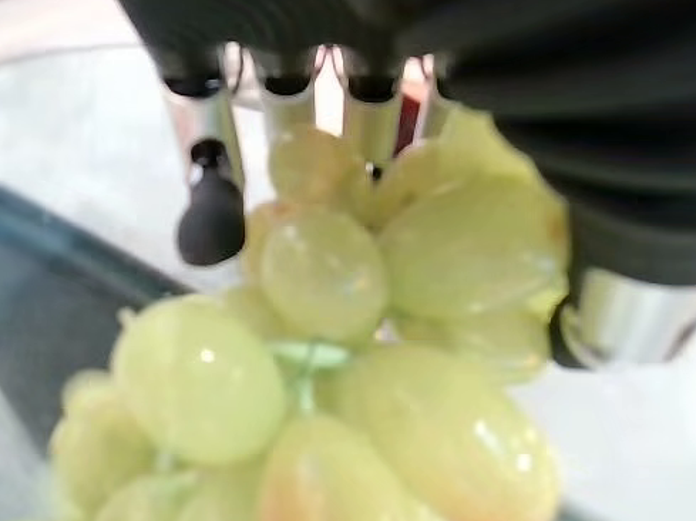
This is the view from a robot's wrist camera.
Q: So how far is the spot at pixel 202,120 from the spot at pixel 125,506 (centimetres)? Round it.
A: The distance is about 9 centimetres.
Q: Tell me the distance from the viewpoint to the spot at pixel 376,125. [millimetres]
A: 119 millimetres or so.
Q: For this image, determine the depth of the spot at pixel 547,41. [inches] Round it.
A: Close to 2 inches.
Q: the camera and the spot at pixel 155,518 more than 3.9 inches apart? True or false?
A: False
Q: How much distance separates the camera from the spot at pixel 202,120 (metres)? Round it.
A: Around 0.11 metres.
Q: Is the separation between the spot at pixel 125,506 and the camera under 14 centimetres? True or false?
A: True
